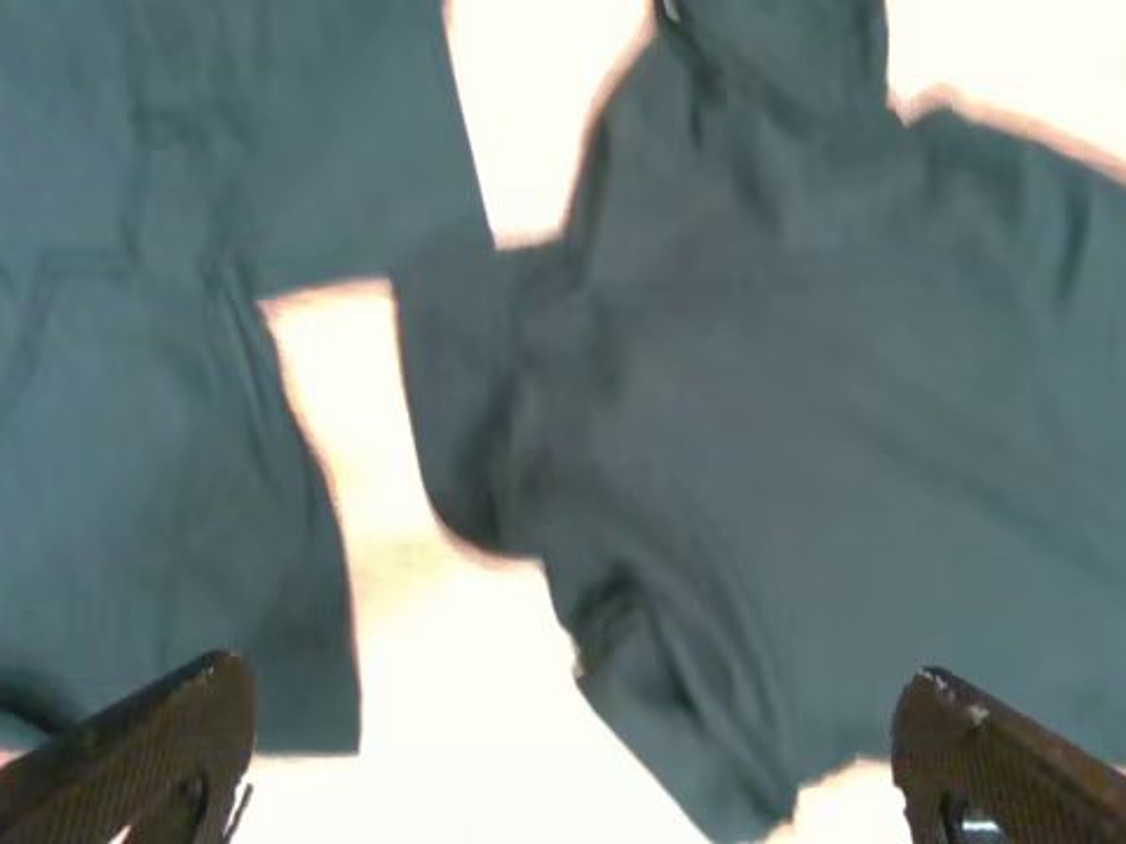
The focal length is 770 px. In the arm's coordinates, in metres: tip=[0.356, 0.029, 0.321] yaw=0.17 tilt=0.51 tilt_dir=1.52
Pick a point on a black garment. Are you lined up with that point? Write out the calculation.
Black garment: at (876, 411)
Where the gripper would land: (504, 507)
Error right in the picture ≈ 0.216 m
Error up in the picture ≈ 0.057 m
Picture right, in the arm's axes = (cos(yaw), sin(yaw)) = (cos(0.17), sin(0.17)) = (0.986, 0.169)
Picture up, in the arm's axes = (-sin(yaw), cos(yaw)) = (-0.169, 0.986)
Move = error right · picture right + error up · picture up = 0.216 · (0.986, 0.169) + 0.057 · (-0.169, 0.986) = (0.203, 0.093) m
Goal = tip + move = (0.356, 0.029) + (0.203, 0.093) = (0.559, 0.122) m
Distance to move = √(0.203² + 0.093²) = 0.223 m
Lined up (within 0.02 m)? 0.223 ≥ 0.02, so no
